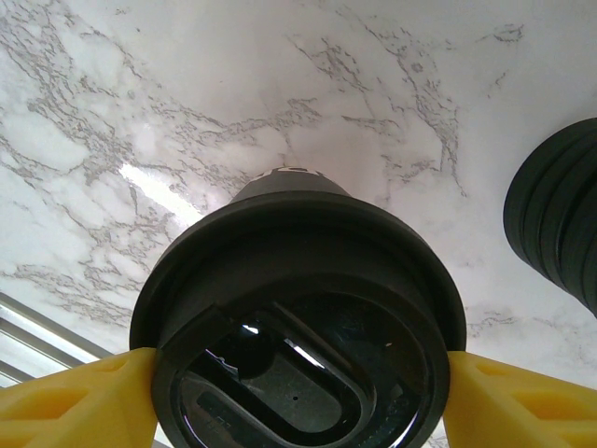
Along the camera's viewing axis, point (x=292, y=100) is 7.0in out.
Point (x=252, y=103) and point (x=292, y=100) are 0.8in apart.
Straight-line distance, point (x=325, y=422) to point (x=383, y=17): 6.5in.
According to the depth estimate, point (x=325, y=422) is 3.4in from the camera.
